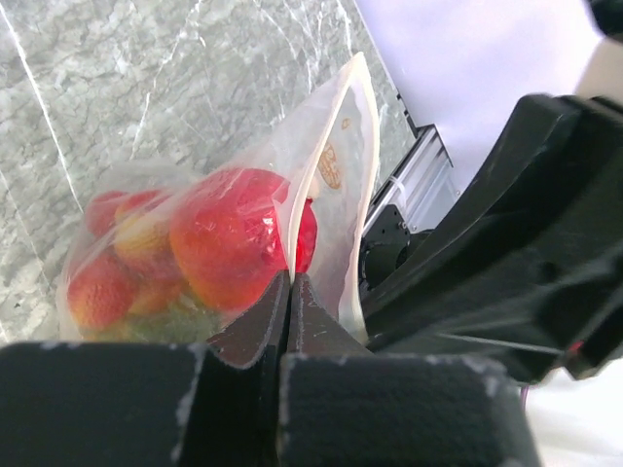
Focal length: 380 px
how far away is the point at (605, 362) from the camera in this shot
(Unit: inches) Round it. 6 in
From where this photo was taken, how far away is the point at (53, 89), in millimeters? 290 mm
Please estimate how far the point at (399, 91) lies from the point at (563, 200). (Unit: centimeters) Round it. 55 cm
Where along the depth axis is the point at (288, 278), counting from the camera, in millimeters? 135 mm
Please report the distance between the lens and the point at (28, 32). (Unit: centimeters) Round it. 28 cm
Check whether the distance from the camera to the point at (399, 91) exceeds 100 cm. Nope
